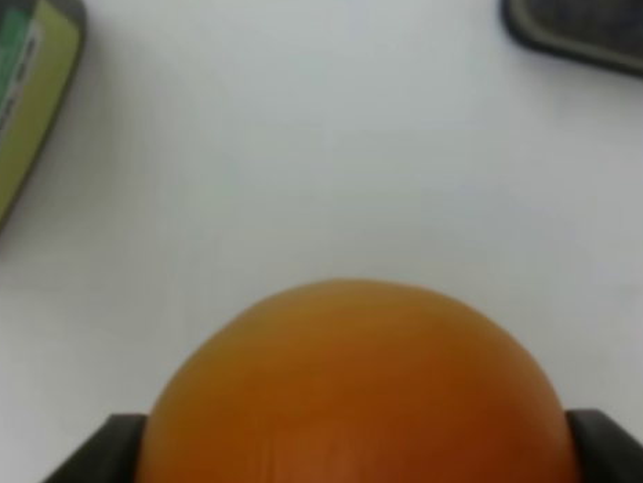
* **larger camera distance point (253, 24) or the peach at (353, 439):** Point (253, 24).
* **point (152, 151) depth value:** 176 mm.
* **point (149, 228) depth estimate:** 178 mm.
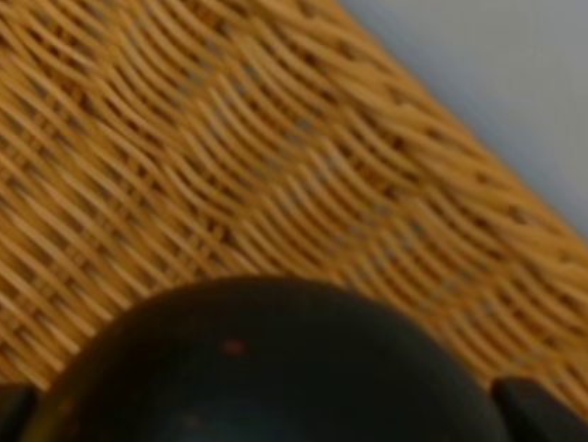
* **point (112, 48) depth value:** 194 mm.
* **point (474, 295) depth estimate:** 194 mm.
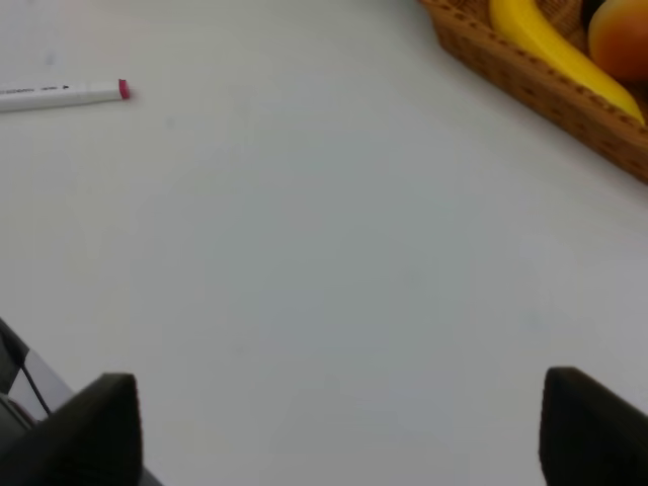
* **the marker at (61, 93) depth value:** 473 mm.
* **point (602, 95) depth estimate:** 430 mm.
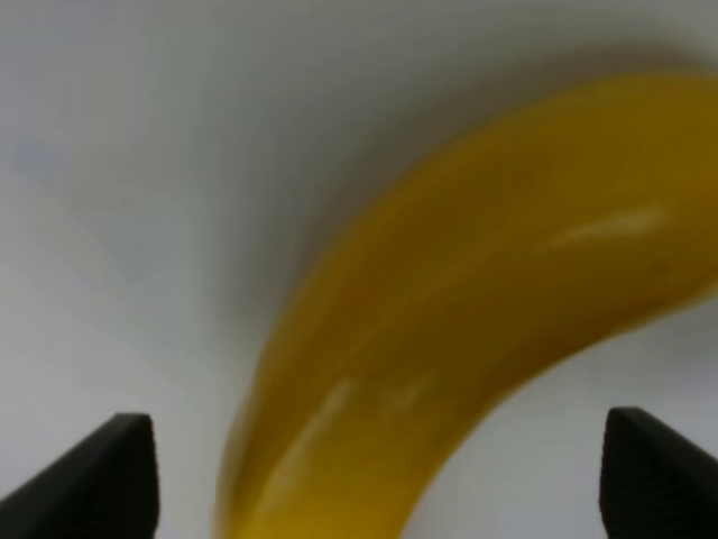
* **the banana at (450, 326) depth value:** 99 mm.
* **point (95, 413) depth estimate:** 151 mm.
